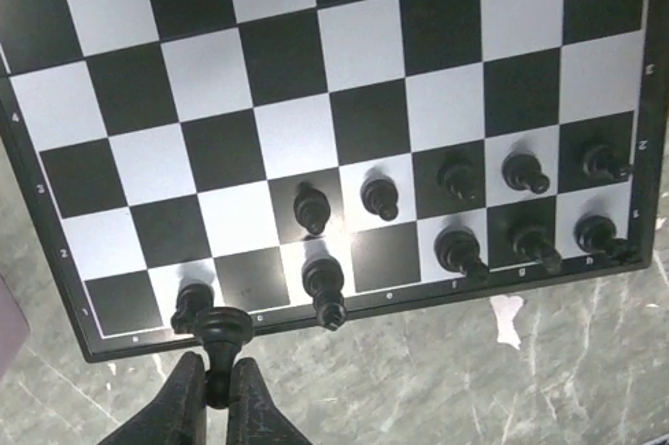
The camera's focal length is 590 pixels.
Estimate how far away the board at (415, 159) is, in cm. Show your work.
Actual size ≈ 28.4 cm
Opposite edges: (11, 159), (660, 159)
Size in pixels = 660 - 11 = 649 px
Depth = focal length * actual size / size in pixels = 590 * 28.4 / 649 = 25.8 cm
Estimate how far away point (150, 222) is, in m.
0.27
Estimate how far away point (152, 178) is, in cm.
26.1
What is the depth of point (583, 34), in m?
0.23
